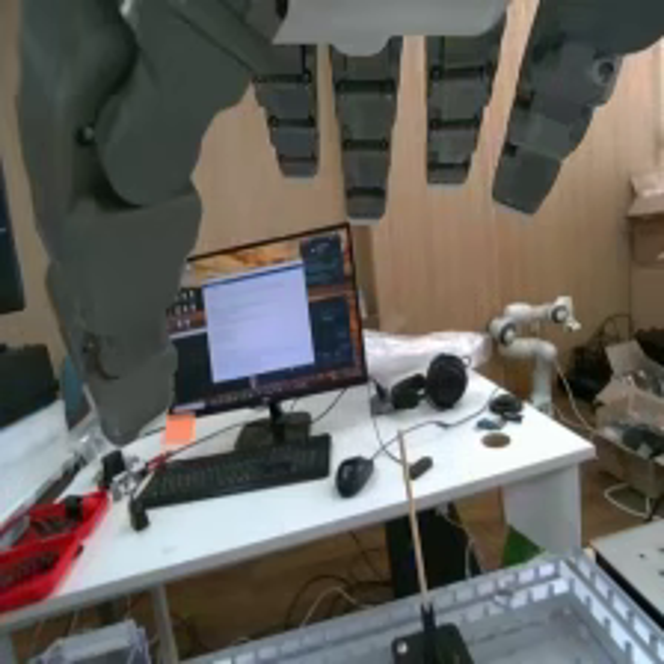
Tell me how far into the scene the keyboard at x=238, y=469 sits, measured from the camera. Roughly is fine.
92 cm
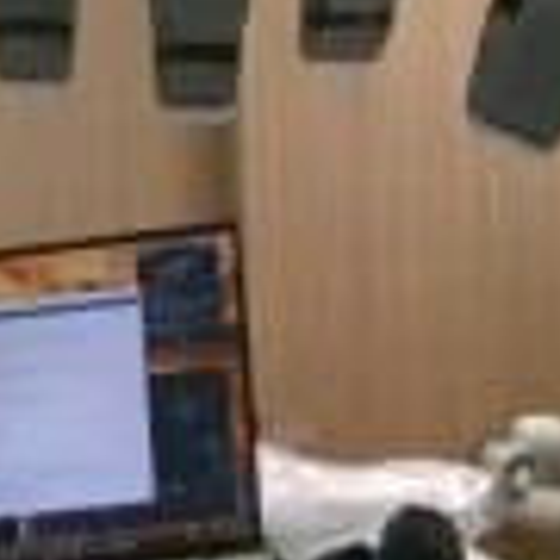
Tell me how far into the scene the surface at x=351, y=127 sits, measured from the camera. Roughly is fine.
265 cm
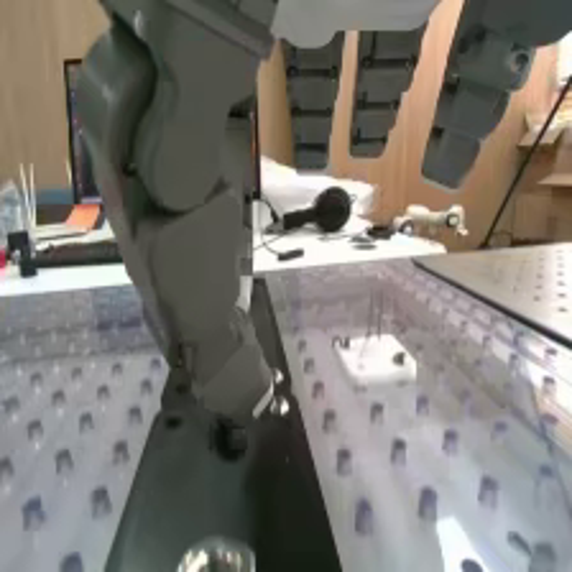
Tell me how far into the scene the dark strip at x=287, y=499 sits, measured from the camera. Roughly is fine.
12 cm
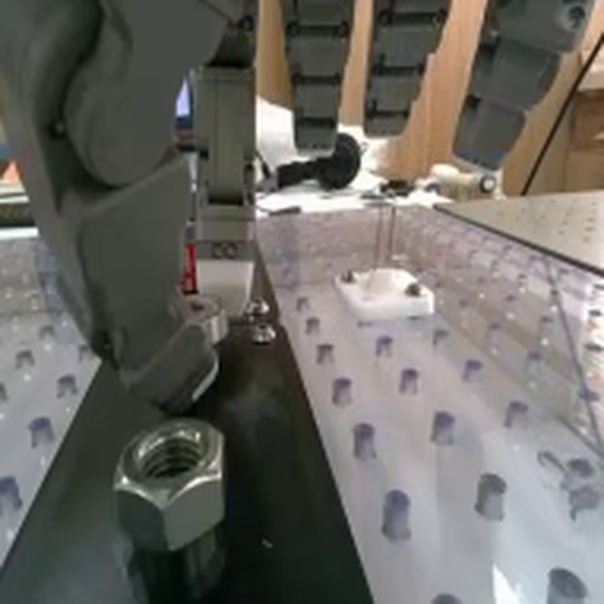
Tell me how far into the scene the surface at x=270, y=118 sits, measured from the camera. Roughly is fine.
104 cm
